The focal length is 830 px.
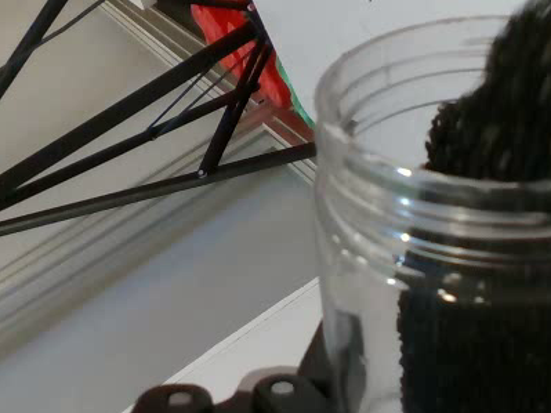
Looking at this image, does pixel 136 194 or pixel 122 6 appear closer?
pixel 136 194

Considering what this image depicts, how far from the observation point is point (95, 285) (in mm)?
1126

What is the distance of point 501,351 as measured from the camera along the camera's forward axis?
124 millimetres

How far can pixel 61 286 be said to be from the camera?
112.1 centimetres

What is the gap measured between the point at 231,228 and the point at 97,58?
30.89 inches

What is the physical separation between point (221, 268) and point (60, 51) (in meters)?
0.978

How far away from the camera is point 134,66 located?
166.5cm

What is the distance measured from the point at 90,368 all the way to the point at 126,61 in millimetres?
841

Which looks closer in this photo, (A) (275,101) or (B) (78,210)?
(B) (78,210)

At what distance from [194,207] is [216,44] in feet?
0.950

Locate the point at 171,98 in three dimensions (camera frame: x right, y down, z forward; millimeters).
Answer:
(-164, -172, 1333)

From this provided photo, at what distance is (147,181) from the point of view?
1159mm

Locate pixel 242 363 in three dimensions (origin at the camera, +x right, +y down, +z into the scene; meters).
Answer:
(-0.036, 0.173, 0.921)

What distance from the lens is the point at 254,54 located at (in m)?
0.944

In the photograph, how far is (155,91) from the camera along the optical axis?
926 millimetres

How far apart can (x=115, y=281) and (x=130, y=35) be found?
2.673ft

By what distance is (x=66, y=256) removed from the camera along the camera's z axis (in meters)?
1.116

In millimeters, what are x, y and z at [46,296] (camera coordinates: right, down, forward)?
(-301, 118, 1118)

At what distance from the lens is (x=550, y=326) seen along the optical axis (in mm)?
122

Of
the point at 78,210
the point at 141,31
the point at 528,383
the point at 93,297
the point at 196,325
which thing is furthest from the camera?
the point at 141,31

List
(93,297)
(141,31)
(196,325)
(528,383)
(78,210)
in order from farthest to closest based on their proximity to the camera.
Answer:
(141,31) → (93,297) → (196,325) → (78,210) → (528,383)

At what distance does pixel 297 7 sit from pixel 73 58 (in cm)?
120.9

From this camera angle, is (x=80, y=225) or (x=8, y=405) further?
(x=80, y=225)
